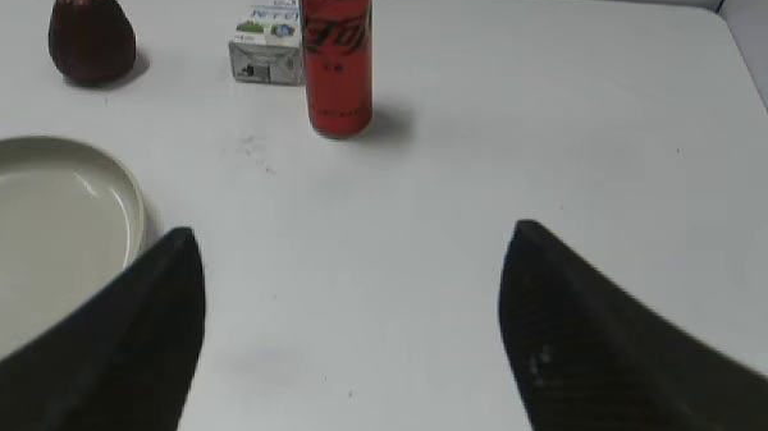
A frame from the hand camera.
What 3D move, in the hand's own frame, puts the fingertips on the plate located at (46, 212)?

left by 220 mm, down by 162 mm and forward by 306 mm

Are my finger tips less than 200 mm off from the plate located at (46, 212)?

no

